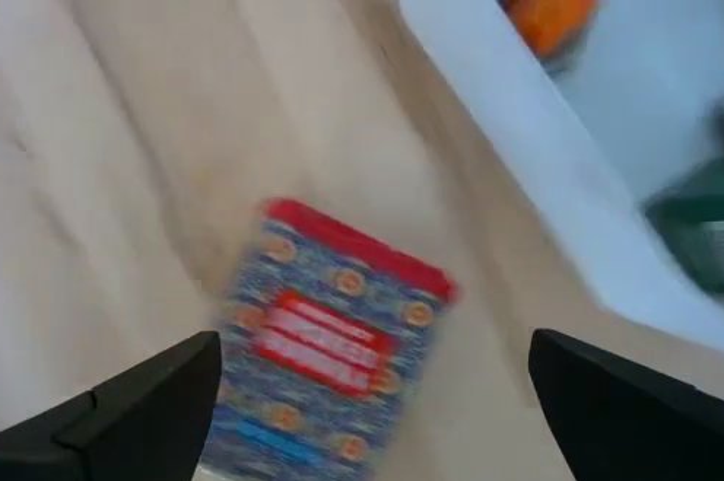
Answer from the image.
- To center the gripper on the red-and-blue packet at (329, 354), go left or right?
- Left
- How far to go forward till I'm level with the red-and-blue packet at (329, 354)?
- About 1.0in
